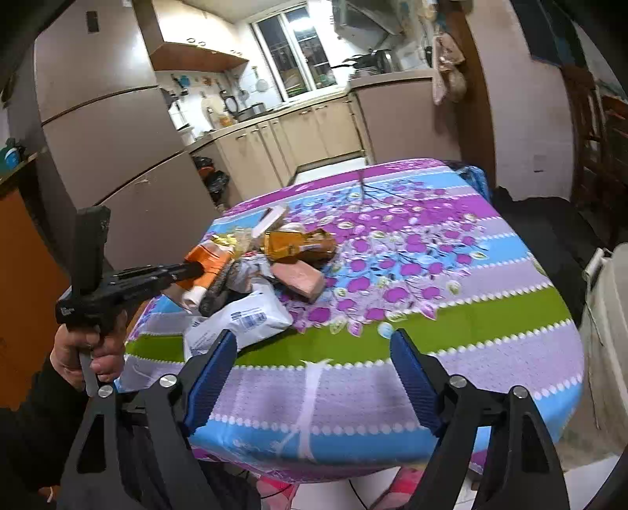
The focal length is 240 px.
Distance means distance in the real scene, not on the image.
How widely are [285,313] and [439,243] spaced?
0.20m

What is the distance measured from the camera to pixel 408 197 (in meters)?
0.37

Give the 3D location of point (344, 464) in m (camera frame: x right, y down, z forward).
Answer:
(0.022, 0.139, 0.127)

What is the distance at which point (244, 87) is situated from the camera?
7.755ft

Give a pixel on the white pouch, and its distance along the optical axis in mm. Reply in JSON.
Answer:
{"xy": [243, 318], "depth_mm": 215}

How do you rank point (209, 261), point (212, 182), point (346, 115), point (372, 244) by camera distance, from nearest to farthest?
1. point (209, 261)
2. point (372, 244)
3. point (212, 182)
4. point (346, 115)

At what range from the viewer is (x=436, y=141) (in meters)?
1.04

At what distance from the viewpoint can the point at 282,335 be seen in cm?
23.8

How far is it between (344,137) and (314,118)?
1.353 feet

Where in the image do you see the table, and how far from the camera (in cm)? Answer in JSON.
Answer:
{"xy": [490, 306], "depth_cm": 17.5}

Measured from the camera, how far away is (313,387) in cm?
18.2

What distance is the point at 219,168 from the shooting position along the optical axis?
1273 mm

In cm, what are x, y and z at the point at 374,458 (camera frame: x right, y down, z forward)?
(4.1, 13.0, 12.3)

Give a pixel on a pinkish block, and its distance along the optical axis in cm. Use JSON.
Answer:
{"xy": [300, 278], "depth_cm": 24.5}

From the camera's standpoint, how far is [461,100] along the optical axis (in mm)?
745

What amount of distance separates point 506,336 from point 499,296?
1.73 inches

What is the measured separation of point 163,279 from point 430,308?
0.26 m

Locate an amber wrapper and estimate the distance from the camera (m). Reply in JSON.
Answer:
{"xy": [294, 243], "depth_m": 0.264}

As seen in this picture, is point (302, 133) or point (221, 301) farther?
point (302, 133)

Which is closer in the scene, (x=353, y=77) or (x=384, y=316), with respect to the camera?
(x=384, y=316)

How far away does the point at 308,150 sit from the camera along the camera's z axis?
8.537 ft
